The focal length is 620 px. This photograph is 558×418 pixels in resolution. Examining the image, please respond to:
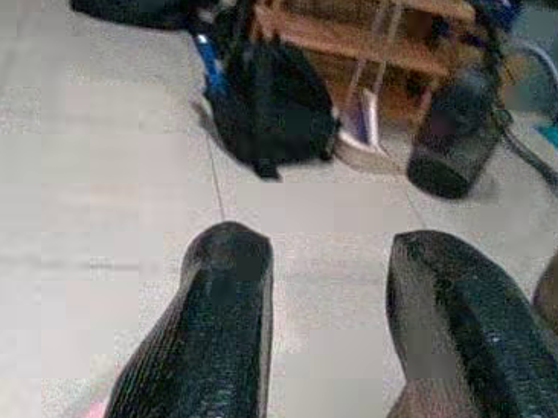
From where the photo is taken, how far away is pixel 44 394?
36.03 inches

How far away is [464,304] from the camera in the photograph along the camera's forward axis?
0.242 ft

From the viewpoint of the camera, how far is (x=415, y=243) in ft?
0.32

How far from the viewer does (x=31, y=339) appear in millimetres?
981

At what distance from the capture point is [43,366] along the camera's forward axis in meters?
0.95

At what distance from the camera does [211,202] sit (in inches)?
54.14

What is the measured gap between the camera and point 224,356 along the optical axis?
0.215 ft
